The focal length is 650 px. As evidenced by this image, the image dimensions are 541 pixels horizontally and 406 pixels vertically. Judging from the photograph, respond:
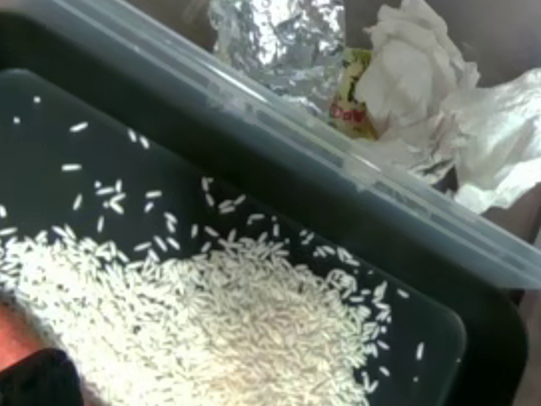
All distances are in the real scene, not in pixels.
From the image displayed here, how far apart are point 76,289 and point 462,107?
0.177m

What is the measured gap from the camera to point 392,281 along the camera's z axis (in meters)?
0.307

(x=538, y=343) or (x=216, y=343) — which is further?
(x=538, y=343)

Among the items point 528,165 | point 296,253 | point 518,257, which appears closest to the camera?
point 518,257

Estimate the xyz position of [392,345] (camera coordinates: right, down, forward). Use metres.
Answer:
(0.057, 0.066, 0.303)

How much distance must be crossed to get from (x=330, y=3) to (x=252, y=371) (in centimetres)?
16.4

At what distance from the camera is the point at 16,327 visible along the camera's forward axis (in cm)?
26.7

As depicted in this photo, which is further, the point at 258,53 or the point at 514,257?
the point at 258,53

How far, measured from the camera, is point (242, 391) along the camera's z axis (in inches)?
11.23

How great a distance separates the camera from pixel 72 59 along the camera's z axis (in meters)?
0.282

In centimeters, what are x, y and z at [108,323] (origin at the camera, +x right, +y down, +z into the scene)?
(-6.4, 4.8, 28.1)

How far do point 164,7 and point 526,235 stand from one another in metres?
0.212

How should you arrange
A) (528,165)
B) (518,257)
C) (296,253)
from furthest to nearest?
(296,253)
(528,165)
(518,257)

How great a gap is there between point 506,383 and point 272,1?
0.657ft

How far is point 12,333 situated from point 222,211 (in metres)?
0.093

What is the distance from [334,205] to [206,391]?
94mm

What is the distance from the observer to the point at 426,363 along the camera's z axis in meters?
0.305

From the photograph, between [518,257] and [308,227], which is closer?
[518,257]

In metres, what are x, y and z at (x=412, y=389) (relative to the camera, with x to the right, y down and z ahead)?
(0.066, 0.086, 0.302)

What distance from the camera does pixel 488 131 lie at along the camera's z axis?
0.889ft

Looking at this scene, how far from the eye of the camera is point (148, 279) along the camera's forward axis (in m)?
0.287

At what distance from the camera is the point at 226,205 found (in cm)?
29.9

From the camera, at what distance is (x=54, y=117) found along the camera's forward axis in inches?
11.46
